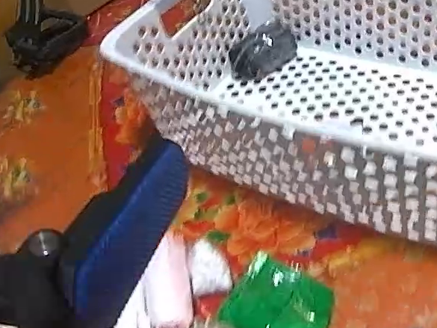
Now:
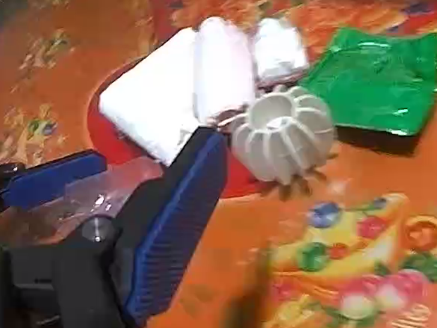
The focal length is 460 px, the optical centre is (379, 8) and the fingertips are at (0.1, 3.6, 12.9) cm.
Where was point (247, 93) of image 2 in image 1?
[184, 309]
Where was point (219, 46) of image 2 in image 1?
[162, 265]
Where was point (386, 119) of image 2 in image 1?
out of view
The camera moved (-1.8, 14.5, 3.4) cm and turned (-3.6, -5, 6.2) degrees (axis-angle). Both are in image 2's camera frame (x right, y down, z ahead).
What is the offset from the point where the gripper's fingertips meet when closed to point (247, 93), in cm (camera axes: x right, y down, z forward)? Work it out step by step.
In image 1: (184, 309)
Lens distortion: too large to triangulate
Estimated depth: about 21.3 cm
Right of the camera: about -6.4 cm
Down from the camera: about 4.1 cm
Offset = (right, down, depth) - fingertips = (-6.4, 4.1, 21.3) - (0.1, 3.6, 12.9) = (-6.5, 0.5, 8.4) cm
Would closing now pinch that exact spot? no
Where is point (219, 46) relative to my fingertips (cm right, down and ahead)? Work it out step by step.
In image 1: (162, 265)
Lens distortion: too large to triangulate
Estimated depth: about 23.7 cm
Right of the camera: about -8.6 cm
Down from the camera: about 2.1 cm
Offset = (right, down, depth) - fingertips = (-8.6, 2.1, 23.7) - (0.1, 3.6, 12.9) = (-8.7, -1.5, 10.8) cm
Would closing now pinch that exact spot? no
